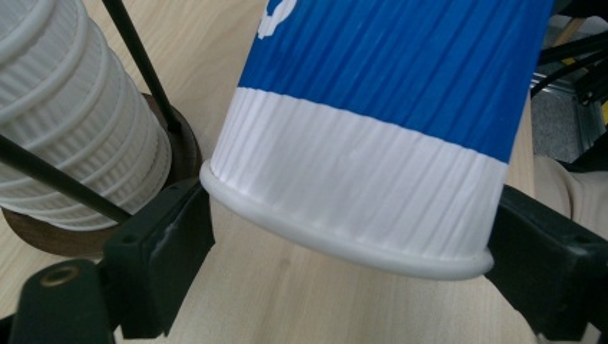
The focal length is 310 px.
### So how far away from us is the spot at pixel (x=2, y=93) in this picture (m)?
0.083

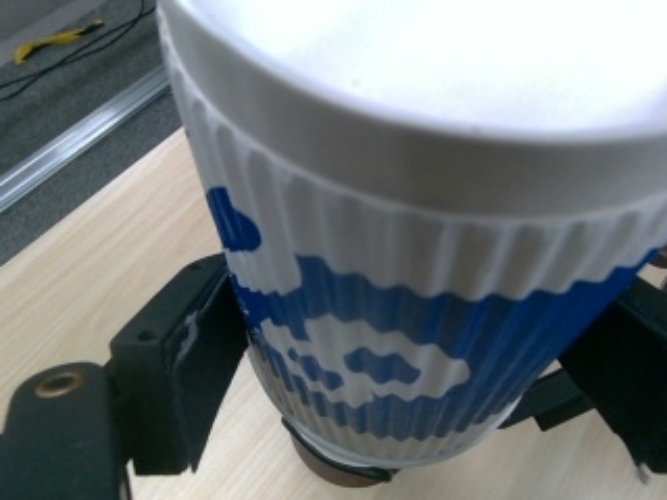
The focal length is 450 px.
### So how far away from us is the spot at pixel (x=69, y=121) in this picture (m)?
1.303

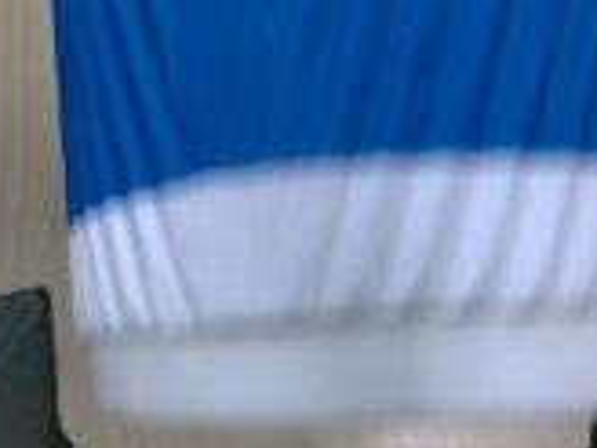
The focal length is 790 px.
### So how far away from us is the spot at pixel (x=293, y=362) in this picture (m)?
0.064

